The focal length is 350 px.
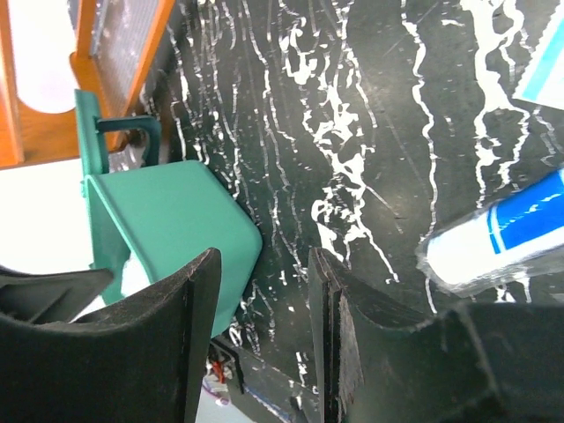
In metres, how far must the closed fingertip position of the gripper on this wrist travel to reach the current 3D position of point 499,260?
0.11

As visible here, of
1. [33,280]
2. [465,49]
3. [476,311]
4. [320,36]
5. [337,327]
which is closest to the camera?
[476,311]

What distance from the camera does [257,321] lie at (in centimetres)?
41.8

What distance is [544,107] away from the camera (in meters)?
0.16

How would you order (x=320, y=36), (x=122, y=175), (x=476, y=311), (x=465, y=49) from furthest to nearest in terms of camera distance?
1. (x=122, y=175)
2. (x=320, y=36)
3. (x=465, y=49)
4. (x=476, y=311)

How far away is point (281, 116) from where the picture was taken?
0.29 metres

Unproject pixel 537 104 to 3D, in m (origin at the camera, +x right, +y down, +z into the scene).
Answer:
(0.120, -0.052, 0.162)

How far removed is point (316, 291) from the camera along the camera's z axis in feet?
0.41

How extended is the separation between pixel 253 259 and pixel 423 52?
9.60 inches

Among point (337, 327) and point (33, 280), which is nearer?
point (337, 327)

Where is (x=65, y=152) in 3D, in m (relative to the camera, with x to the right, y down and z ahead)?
(-0.328, -0.094, 0.519)

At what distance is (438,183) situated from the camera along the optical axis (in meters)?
0.21

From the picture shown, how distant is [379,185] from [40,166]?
66.8cm

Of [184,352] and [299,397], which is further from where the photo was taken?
[299,397]

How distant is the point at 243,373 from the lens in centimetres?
49.3

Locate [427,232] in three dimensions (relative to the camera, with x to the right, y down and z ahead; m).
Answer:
(0.093, 0.011, 0.222)

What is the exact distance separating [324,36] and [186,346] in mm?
222

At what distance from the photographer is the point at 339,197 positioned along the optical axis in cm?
26.9

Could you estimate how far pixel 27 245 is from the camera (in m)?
0.64

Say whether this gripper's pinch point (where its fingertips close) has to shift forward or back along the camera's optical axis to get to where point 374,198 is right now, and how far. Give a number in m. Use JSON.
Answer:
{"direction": "forward", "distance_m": 0.095}

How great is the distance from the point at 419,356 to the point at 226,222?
0.31 meters

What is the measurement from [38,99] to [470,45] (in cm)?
60.8

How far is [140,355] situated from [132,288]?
1.389 ft

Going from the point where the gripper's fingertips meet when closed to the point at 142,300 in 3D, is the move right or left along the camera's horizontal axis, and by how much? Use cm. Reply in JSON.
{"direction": "left", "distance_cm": 2.7}

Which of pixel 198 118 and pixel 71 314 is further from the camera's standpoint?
pixel 198 118

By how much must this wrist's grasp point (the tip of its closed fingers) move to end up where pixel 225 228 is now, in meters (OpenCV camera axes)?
(-0.049, -0.003, 0.194)

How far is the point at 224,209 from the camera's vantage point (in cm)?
36.1
